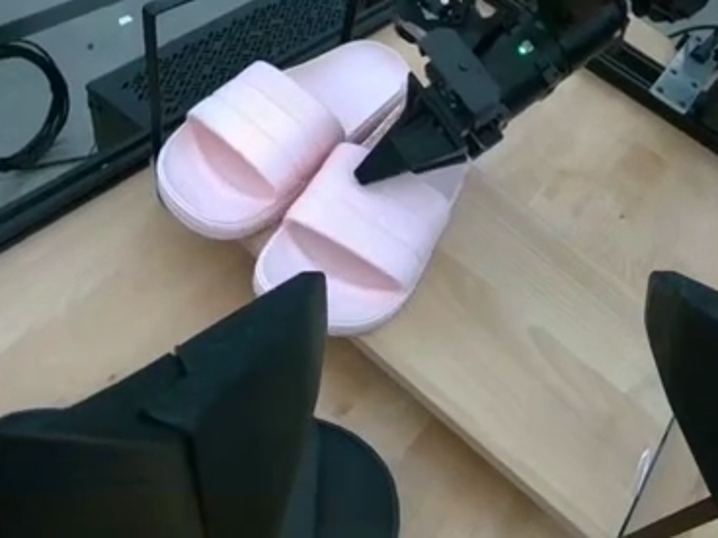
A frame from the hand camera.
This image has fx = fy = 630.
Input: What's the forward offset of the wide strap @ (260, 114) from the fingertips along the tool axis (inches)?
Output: 13.7 in
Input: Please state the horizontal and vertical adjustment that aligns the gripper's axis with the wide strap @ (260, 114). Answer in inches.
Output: left by 5.4 in, down by 1.7 in
